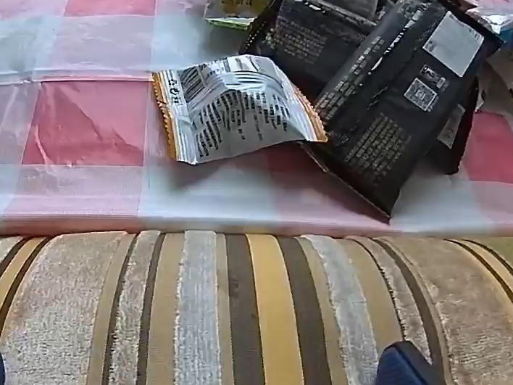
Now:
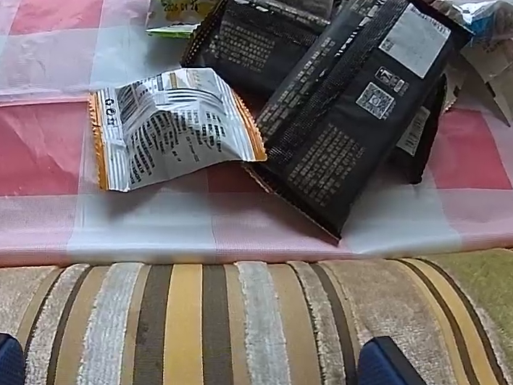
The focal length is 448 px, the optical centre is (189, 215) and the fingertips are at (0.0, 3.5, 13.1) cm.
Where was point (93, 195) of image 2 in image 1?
[158, 167]
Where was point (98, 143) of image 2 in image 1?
[166, 117]
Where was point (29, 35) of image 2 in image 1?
[85, 17]
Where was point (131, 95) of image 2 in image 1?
[196, 76]
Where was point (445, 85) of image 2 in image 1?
[477, 87]
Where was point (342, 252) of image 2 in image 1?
[393, 230]
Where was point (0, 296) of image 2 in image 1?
[76, 255]
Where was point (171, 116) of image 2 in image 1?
[240, 95]
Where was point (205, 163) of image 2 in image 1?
[268, 142]
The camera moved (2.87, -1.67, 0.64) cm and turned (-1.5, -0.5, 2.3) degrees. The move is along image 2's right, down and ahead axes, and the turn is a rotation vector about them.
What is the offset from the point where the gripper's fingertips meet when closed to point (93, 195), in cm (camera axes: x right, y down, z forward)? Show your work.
In image 1: (158, 167)
Lens distortion: small
Corrected for the turn = (158, 167) rotated by (1.5, 0.5, -2.3) degrees = (160, 156)
Disparity in x = 160 - 93 = 67 px
Pixels from centre = 160 - 189 = -29 px
Depth = (focal length · move right - pixels from centre · move ahead) / disparity = (448 · 2.87 - (-29) · 0.64) / 67 = (1285.76 - (-18.56)) / 67 = 1304.32 / 67 = 19.5 cm
Right of the camera = (x - centre x) · depth / focal length = (93 - 189) · 19.5 / 448 = -4.2 cm
Down from the camera = (y - centre y) · depth / focal length = (195 - 215) · 19.5 / 448 = -0.9 cm
From the fingertips = (right, down, depth) - fingertips = (-4.2, -0.9, 19.5) - (0.0, 3.5, 13.1) = (-4.2, -4.4, 6.4) cm
Would closing now pinch that exact spot? no
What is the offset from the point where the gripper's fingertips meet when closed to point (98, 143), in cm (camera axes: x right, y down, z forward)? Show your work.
In image 1: (166, 117)
Lens distortion: small
Corrected for the turn = (166, 117) rotated by (1.5, 0.5, -2.3) degrees = (166, 106)
Disparity in x = 166 - 98 = 68 px
Pixels from centre = 166 - 189 = -23 px
Depth = (focal length · move right - pixels from centre · move ahead) / disparity = (448 · 2.87 - (-23) · 0.64) / 68 = (1285.76 - (-14.72)) / 68 = 1300.48 / 68 = 19.1 cm
Right of the camera = (x - centre x) · depth / focal length = (98 - 189) · 19.1 / 448 = -3.9 cm
Down from the camera = (y - centre y) · depth / focal length = (143 - 215) · 19.1 / 448 = -3.1 cm
From the fingertips = (right, down, depth) - fingertips = (-3.9, -3.1, 19.1) - (0.0, 3.5, 13.1) = (-3.9, -6.6, 6.0) cm
Would closing now pinch that exact spot? no
